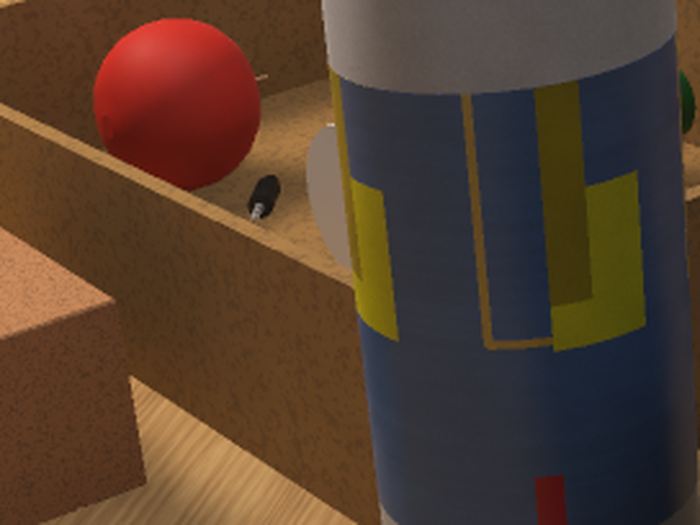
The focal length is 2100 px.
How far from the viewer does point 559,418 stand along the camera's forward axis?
467 mm

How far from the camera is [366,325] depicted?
48.5 centimetres

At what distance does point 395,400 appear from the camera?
1.582 feet

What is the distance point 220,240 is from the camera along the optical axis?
1.974 ft

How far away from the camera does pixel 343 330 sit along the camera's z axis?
55.5 centimetres

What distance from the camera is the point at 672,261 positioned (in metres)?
0.47
